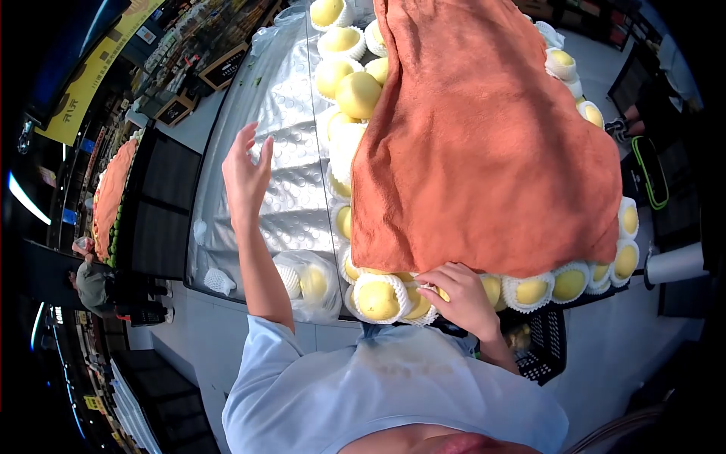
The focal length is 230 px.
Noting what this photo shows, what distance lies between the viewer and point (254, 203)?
0.286m

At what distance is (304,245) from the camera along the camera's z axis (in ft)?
1.882

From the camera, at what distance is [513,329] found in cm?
101.6

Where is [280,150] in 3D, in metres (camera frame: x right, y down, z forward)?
(-0.213, -0.167, 0.535)

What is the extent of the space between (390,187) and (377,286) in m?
0.172

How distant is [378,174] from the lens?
1.105ft

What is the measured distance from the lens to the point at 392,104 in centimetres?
33.3

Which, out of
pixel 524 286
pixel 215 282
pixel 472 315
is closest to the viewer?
pixel 472 315

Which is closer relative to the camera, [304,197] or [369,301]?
[369,301]

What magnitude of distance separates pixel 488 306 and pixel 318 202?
1.371 feet

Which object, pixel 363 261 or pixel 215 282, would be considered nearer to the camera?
pixel 363 261

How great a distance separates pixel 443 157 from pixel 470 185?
0.195 ft

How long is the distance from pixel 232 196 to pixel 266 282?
0.140m

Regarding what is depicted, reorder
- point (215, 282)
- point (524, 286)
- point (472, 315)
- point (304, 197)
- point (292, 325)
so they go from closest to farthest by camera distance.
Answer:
point (472, 315), point (524, 286), point (292, 325), point (304, 197), point (215, 282)

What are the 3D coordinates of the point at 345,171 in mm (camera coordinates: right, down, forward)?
(-32, -74, 364)

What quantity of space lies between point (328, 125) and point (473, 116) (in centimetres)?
25.1

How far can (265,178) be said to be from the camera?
11.71 inches

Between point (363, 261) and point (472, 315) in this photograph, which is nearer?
point (472, 315)

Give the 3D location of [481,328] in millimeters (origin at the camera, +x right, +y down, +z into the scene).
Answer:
(179, 171, 295)

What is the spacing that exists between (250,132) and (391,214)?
254 mm

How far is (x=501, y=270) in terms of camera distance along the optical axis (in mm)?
339

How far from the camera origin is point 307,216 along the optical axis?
1.841ft

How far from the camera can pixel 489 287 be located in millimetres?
342
